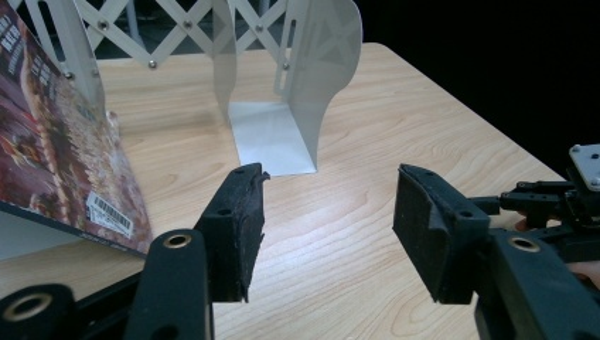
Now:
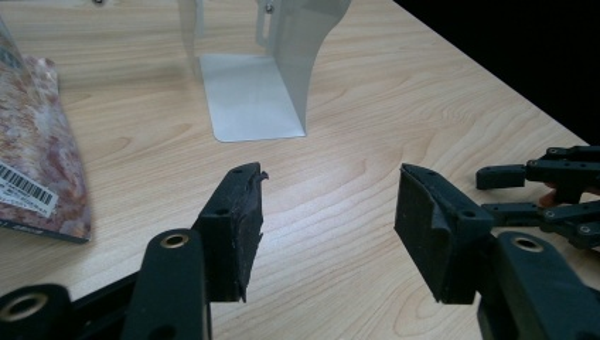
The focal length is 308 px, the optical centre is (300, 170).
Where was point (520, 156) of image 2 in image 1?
[499, 188]
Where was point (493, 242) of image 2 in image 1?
on the gripper
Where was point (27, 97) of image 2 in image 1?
[103, 144]
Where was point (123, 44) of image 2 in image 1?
[165, 95]
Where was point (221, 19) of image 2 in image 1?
[243, 70]
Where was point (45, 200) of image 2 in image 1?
[127, 226]
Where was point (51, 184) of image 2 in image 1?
[128, 214]
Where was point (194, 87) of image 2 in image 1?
[224, 131]
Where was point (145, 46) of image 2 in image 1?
[182, 96]
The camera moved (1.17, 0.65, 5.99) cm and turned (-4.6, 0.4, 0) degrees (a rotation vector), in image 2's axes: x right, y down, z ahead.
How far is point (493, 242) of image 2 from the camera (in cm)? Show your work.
Same point in image 1: it moves with the camera, so can't triangulate
Estimated depth ~ 6.8 cm
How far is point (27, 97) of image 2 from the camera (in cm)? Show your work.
Same point in image 1: (103, 144)
Lens distortion: small
Corrected for the turn = (103, 144) rotated by (4.6, -0.4, 0) degrees = (98, 119)
Shift in x = 98 - 27 = 71 px
Pixels from centre = 98 - 300 = -202 px
Depth = (focal length * move right - pixels from centre * move ahead) / shift = (308 * 1.17 - (-202) * 5.99) / 71 = (360.36 - (-1209.98)) / 71 = 1570.34 / 71 = 22.1 cm
